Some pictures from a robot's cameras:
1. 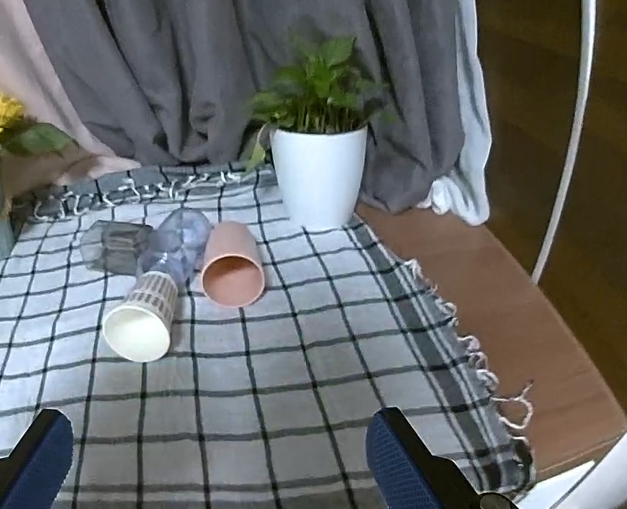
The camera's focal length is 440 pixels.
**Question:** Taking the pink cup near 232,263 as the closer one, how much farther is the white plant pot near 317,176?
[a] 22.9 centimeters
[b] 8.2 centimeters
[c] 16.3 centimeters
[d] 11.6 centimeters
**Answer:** [b] 8.2 centimeters

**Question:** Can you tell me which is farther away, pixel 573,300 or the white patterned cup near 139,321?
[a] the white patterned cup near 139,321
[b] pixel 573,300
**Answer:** [b] pixel 573,300

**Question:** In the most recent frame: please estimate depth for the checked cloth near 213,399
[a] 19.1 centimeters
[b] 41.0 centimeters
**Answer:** [b] 41.0 centimeters

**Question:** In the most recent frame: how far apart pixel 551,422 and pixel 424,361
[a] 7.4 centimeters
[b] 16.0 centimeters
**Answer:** [b] 16.0 centimeters

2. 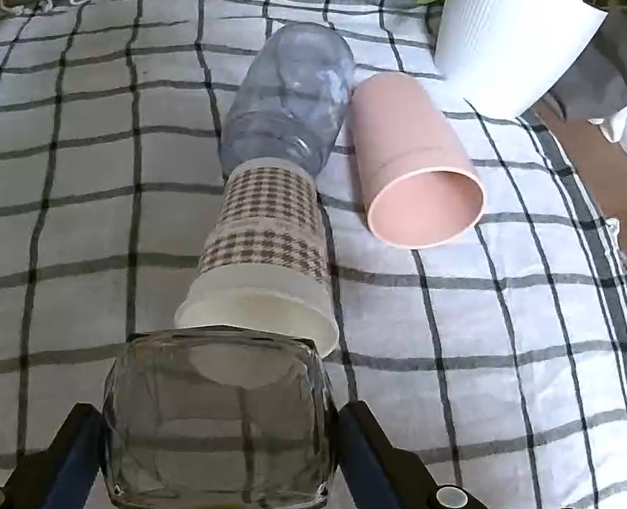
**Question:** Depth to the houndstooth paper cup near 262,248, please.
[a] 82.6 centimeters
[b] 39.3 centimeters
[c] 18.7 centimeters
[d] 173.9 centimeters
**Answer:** [c] 18.7 centimeters

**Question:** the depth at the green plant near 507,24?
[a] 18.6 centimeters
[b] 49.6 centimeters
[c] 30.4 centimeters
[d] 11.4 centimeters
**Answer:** [c] 30.4 centimeters

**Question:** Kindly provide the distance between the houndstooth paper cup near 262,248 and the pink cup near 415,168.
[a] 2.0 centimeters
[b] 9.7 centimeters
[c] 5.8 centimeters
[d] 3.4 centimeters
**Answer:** [b] 9.7 centimeters

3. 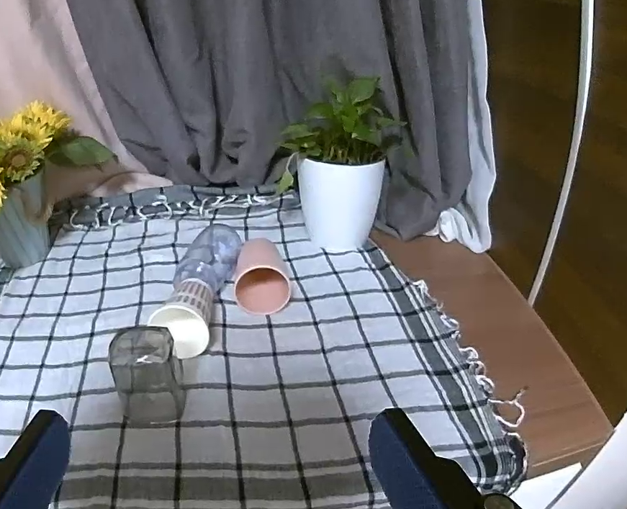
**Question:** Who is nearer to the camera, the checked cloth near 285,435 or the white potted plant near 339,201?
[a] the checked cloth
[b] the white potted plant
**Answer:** [a] the checked cloth

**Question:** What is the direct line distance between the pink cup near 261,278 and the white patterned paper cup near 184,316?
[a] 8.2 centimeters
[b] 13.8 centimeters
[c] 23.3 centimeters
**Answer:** [b] 13.8 centimeters

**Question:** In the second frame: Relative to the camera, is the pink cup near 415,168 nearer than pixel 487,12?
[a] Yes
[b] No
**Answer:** [a] Yes

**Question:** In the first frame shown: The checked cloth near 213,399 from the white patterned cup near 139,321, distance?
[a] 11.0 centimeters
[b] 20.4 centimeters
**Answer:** [a] 11.0 centimeters

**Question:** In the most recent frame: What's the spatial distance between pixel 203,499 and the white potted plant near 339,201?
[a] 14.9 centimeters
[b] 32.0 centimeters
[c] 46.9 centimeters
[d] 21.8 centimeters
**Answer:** [c] 46.9 centimeters

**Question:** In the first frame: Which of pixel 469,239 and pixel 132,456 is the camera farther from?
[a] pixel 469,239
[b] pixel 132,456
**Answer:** [a] pixel 469,239

